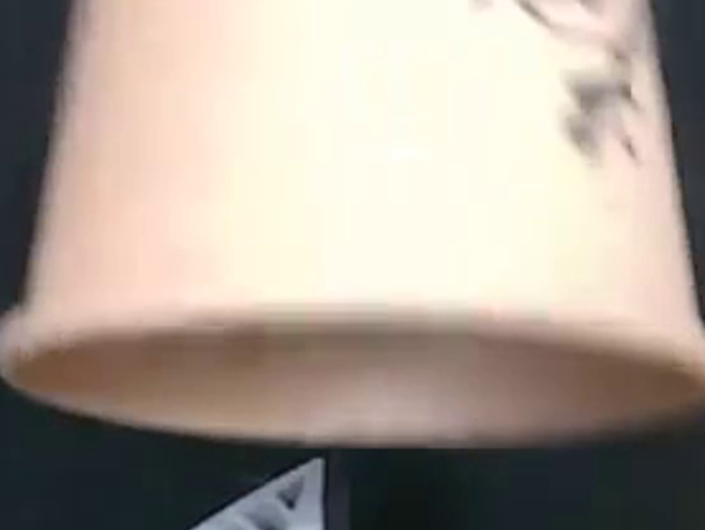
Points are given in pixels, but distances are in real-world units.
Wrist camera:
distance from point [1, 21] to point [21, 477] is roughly 59 mm
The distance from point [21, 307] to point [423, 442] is 58 mm.
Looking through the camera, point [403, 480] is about 164 mm away.
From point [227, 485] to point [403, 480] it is 25 mm.
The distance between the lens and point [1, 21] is 155 mm.
